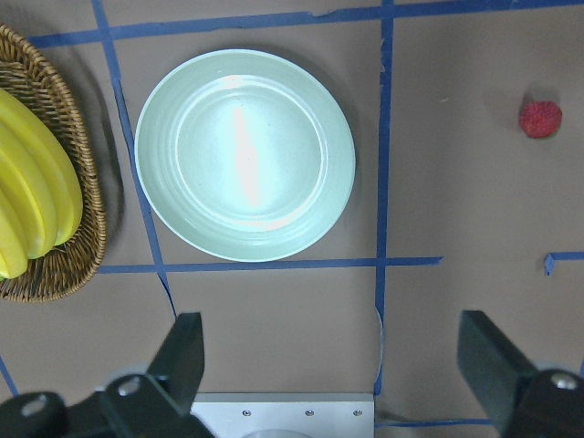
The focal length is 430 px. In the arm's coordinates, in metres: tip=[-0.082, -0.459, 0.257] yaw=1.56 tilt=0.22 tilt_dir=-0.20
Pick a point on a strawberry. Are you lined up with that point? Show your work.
Strawberry: pixel (540, 118)
Spot straight below the gripper: (328, 148)
Offset right in the image ≈ 0.173 m
Offset up in the image ≈ 0.028 m
Image right, in the arm's axes = (cos(yaw), sin(yaw)) = (cos(1.56), sin(1.56)) = (0.011, 1.000)
Image up, in the arm's axes = (-sin(yaw), cos(yaw)) = (-1.000, 0.011)
Move = offset right × image right + offset up × image up = 0.173 × (0.011, 1.000) + 0.028 × (-1.000, 0.011) = (-0.026, 0.173) m
Goal = tip + move = (-0.082, -0.459) + (-0.026, 0.173) = (-0.108, -0.286) m
Length of the move = √((-0.026)² + 0.173²) = 0.175 m
Lined up (within 0.02 m)? 0.175 ≥ 0.02, so no
